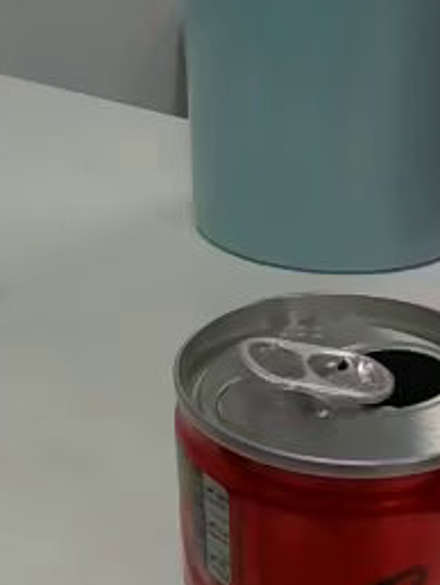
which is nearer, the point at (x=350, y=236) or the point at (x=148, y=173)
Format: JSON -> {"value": "point at (x=350, y=236)"}
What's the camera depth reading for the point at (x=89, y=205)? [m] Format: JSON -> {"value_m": 0.510}
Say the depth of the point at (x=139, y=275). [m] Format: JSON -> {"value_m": 0.421}
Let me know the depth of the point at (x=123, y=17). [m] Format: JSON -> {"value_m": 1.806}
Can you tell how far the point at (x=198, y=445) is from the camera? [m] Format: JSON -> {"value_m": 0.126}
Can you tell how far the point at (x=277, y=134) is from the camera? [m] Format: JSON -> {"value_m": 0.404}
